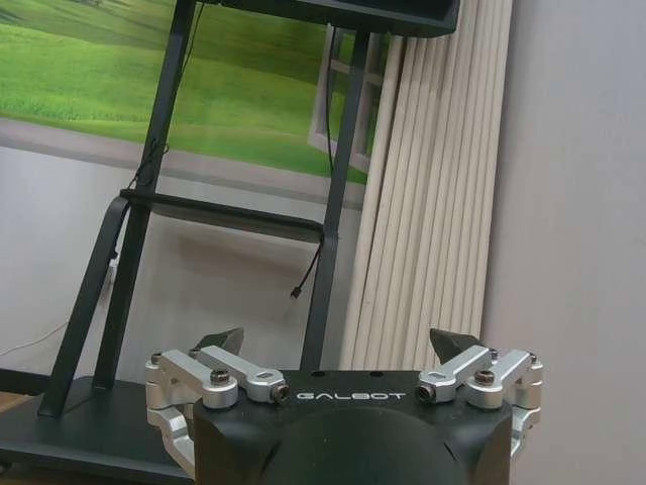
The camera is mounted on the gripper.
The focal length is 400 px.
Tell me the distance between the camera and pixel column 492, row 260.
Roughly 44.3 in from the viewpoint.
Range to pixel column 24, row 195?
I'd say 45.6 in.
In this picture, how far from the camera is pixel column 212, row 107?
It's about 48.0 in away.
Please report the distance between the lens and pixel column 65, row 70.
Looks like 47.0 in.
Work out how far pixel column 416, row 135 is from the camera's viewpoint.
About 44.0 in.
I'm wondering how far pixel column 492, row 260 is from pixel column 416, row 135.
Somewhere around 16.4 in.
